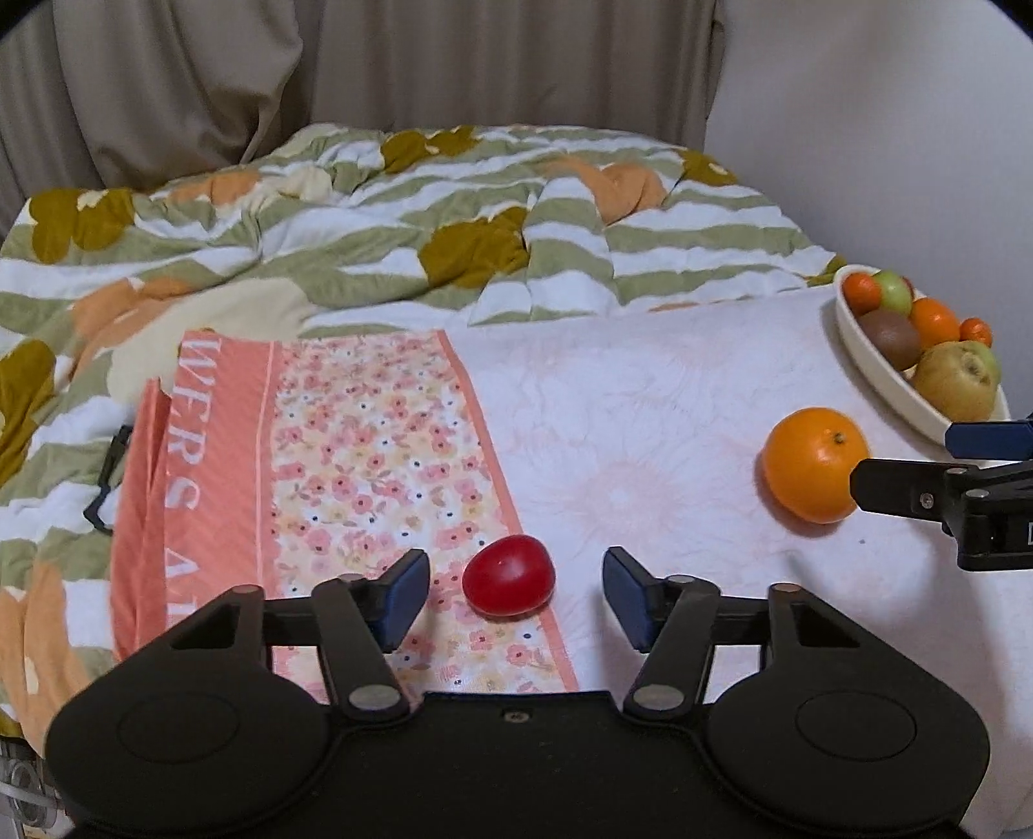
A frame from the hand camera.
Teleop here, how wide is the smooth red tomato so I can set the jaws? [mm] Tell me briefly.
Approximately 35 mm.
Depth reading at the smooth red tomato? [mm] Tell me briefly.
Close to 173 mm.
